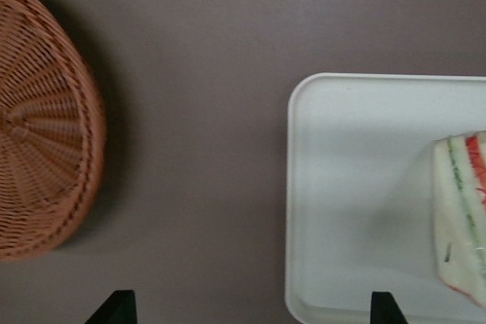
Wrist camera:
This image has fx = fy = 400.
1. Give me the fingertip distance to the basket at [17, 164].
38.0 centimeters
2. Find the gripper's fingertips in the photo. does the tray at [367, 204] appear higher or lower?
higher
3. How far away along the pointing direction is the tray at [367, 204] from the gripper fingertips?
22.8 centimeters
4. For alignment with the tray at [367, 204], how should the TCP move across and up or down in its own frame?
9.3 centimeters right / 2.1 centimeters down
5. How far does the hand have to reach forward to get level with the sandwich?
15.1 centimeters
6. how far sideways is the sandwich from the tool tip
16.9 centimeters right
